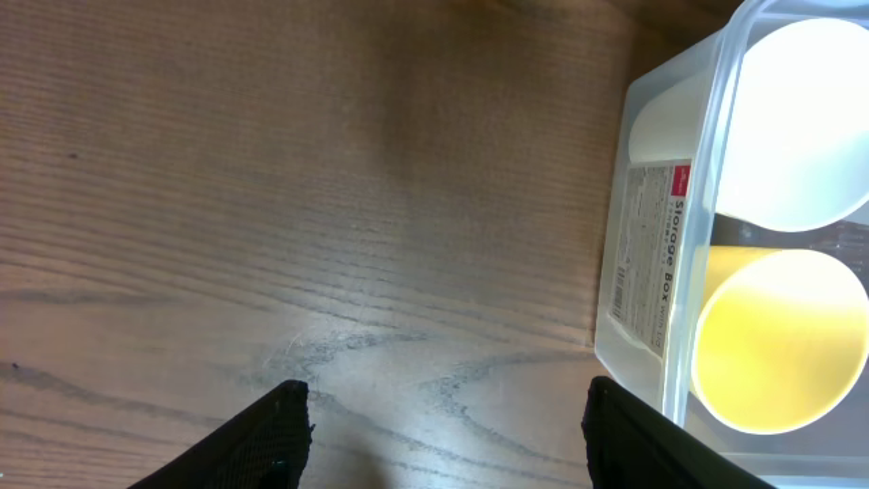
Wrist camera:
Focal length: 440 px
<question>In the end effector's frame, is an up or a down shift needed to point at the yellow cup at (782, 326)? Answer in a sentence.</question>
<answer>To aim directly at the yellow cup at (782, 326), the end effector must shift, in its own frame, down.</answer>
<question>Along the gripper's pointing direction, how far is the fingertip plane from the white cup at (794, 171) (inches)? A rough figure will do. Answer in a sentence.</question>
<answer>The fingertips would come level with the white cup at (794, 171) after a forward move of 4in.</answer>
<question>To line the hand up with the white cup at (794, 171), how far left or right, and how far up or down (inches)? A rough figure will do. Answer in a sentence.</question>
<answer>Lining up the fingers on the white cup at (794, 171) means moving them 6in to the right and 1in up.</answer>
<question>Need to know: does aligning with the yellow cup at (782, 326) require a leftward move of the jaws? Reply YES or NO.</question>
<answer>NO.</answer>
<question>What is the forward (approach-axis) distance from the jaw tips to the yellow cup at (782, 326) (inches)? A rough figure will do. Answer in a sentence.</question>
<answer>Counting only the direction the gripper points, the yellow cup at (782, 326) is ahead of the jaw tips by 4in.</answer>
